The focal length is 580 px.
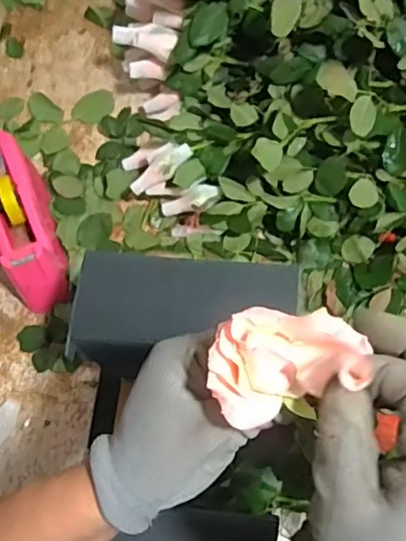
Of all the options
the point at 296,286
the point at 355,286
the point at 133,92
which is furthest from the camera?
the point at 133,92

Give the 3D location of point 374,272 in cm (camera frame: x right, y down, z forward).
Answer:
(21.9, 0.4, 73.2)

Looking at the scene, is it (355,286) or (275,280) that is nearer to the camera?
(275,280)

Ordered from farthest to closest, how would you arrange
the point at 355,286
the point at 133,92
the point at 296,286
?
the point at 133,92, the point at 355,286, the point at 296,286

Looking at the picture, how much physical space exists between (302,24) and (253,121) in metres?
0.133

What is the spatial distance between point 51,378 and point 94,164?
0.977 ft

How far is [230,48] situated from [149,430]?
594 millimetres

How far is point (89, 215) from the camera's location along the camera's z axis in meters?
0.781

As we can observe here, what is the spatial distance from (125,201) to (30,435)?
32.3 centimetres

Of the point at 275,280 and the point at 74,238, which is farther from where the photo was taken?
the point at 74,238

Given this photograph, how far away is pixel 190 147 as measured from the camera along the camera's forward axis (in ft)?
2.401

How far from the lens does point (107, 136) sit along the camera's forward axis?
2.730 ft

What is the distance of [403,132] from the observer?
0.707 m

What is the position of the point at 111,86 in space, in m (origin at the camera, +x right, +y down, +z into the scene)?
(-0.130, -0.262, 0.878)

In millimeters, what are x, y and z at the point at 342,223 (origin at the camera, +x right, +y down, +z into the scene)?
(177, -57, 736)

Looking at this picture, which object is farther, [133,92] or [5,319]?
[133,92]

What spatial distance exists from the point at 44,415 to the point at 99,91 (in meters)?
0.458

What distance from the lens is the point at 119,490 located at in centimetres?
30.7

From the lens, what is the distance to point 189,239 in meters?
0.756

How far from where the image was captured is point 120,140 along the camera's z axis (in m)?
0.827

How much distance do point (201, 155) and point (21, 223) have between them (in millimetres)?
233

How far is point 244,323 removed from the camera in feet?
0.928

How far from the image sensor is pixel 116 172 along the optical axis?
31.62 inches
